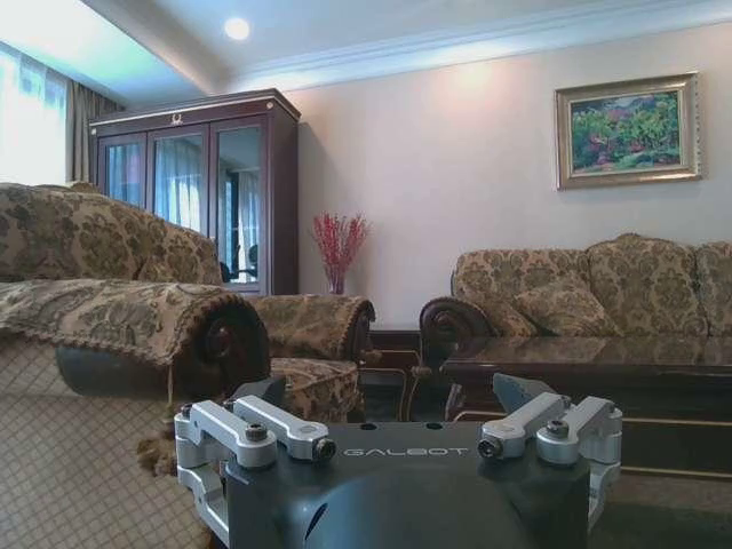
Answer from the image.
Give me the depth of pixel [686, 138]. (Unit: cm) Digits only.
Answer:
258
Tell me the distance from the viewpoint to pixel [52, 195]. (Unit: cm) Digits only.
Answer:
116
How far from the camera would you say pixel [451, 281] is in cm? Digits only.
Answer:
270
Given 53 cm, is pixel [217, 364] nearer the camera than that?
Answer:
No
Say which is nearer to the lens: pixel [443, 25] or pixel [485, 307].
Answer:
pixel [485, 307]
